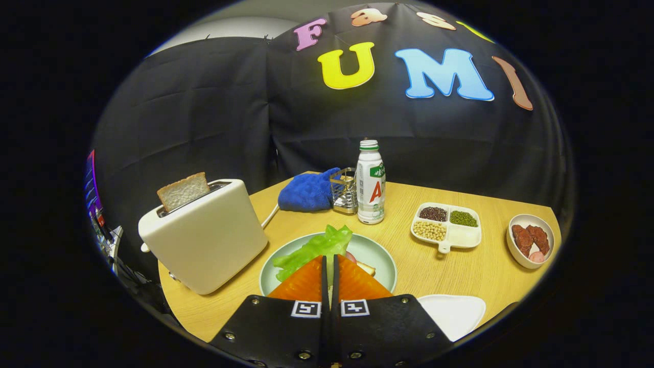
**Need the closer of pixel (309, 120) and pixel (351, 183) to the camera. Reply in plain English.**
The nearer one is pixel (351, 183).

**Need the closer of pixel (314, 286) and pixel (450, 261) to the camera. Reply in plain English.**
The nearer one is pixel (314, 286).

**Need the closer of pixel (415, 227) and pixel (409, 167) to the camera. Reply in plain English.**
The nearer one is pixel (415, 227).

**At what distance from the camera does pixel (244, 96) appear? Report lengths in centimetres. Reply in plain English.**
Around 77.2 centimeters.

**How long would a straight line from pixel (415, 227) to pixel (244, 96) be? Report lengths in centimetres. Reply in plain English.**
~114.1 centimeters

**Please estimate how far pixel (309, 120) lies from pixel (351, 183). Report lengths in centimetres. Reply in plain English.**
approx 59.3 centimeters

